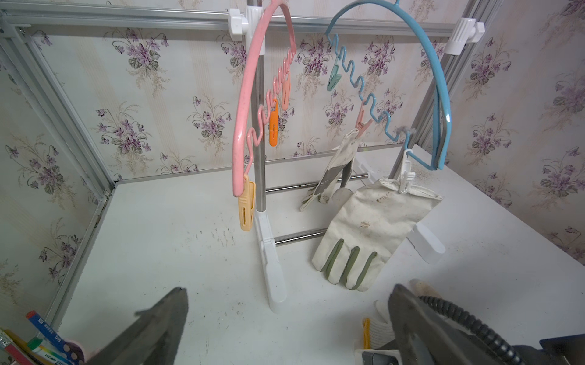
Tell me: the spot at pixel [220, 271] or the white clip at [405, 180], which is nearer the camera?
white clip at [405, 180]
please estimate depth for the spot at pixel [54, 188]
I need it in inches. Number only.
17.8
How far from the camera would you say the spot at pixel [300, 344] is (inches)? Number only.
13.7
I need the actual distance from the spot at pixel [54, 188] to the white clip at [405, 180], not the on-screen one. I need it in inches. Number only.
28.3
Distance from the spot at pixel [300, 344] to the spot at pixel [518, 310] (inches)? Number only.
17.6
